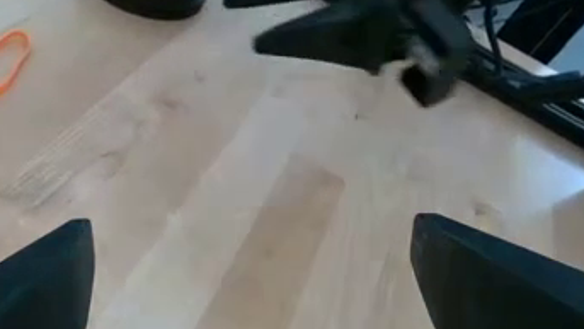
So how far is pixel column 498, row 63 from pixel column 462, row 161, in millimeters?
Approximately 187 millimeters.
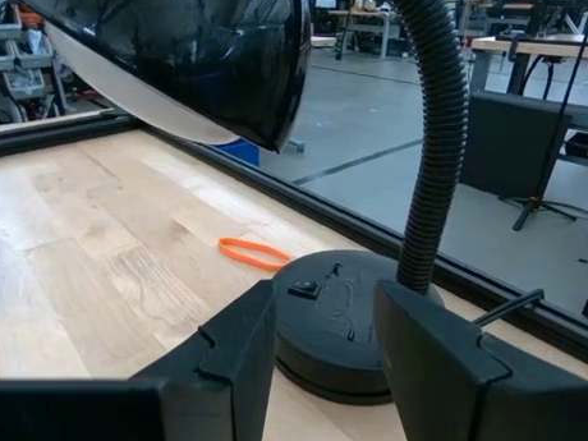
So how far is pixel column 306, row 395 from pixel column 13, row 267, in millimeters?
Approximately 285 millimeters.
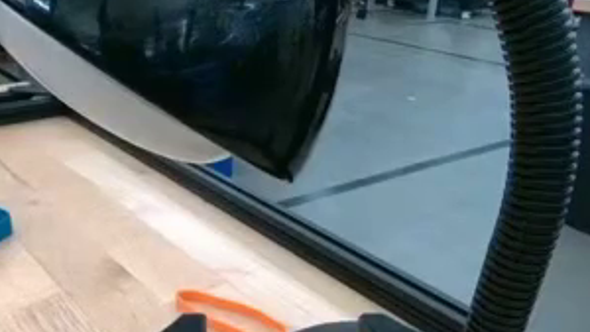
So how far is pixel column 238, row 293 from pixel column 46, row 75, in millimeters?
Approximately 267 millimeters.
